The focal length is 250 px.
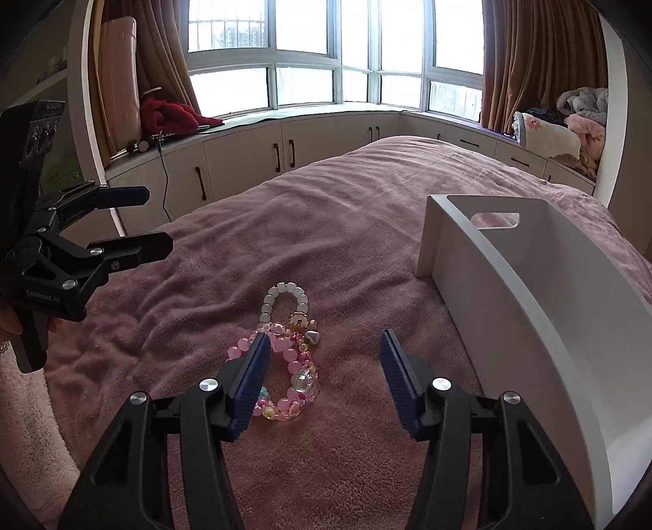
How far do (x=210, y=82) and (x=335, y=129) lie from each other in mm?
852

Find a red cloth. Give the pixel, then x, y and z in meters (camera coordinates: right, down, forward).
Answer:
(170,114), at (-0.596, -0.602, 0.681)

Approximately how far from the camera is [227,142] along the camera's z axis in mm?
770

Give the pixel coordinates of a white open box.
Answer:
(529, 310)

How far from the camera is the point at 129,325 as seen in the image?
0.215 m

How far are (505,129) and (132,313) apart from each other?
2.195 m

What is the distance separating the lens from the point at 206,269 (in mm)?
276

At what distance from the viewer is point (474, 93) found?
4.693 feet

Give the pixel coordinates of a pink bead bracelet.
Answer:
(285, 350)

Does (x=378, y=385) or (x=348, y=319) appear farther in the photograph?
(x=348, y=319)

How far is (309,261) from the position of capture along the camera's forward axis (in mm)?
278

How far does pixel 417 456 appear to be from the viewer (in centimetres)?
12.8

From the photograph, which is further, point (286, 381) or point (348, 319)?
point (348, 319)

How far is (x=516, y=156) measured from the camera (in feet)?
3.541

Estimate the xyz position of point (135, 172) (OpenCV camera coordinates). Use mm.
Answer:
(-592, -306, 564)

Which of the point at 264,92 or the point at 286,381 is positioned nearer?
the point at 286,381

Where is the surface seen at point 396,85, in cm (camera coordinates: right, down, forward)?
(68.7, -180.5, 186.8)

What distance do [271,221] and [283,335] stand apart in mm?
187

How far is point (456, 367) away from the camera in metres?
0.177

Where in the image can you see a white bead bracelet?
(285, 299)

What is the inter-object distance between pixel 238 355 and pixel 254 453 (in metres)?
0.088
